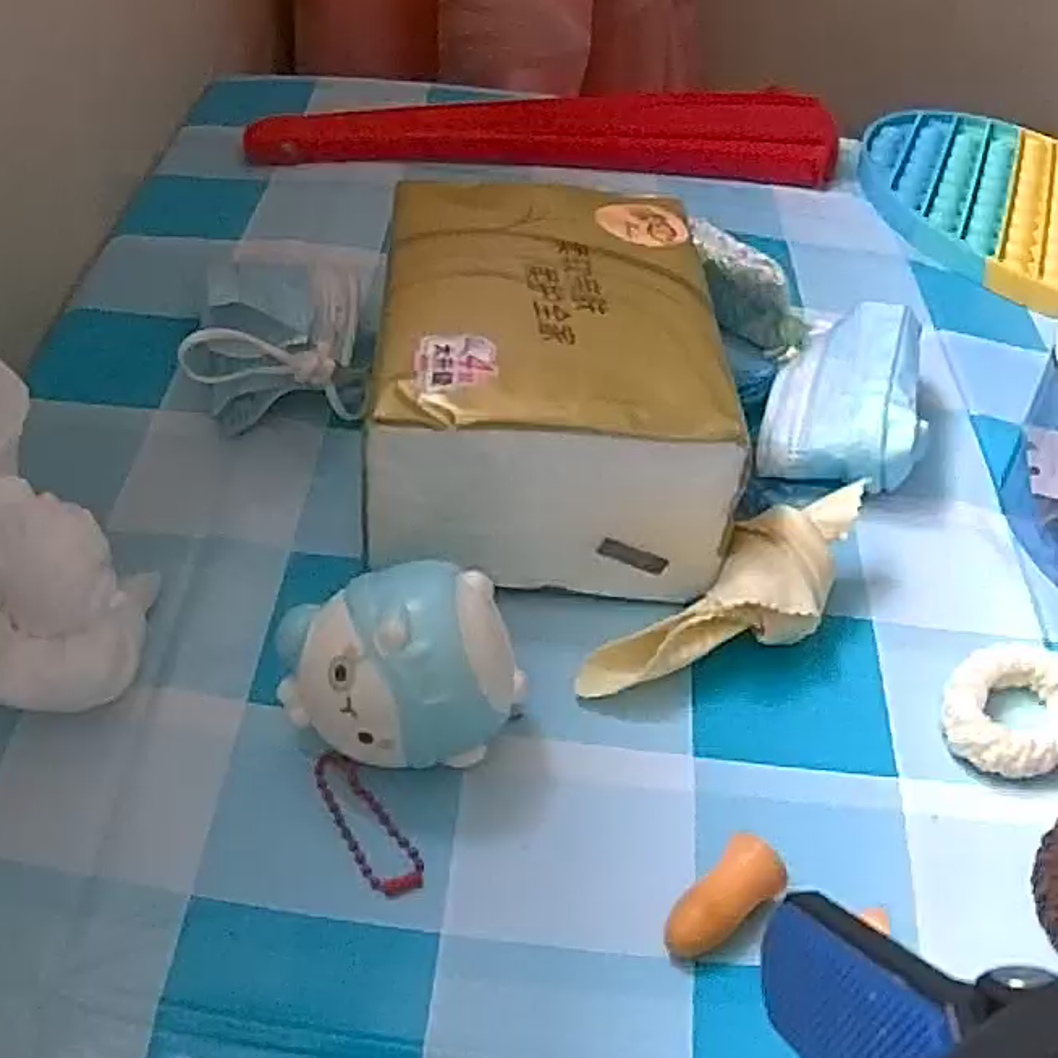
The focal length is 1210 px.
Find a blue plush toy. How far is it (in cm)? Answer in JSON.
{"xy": [398, 672], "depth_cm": 25.9}
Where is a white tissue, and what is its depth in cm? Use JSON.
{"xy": [57, 628], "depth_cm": 27.9}
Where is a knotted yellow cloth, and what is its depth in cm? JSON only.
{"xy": [775, 576], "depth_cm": 30.1}
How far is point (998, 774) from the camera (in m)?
0.283
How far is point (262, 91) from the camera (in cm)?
56.9
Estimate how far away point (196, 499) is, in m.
0.356
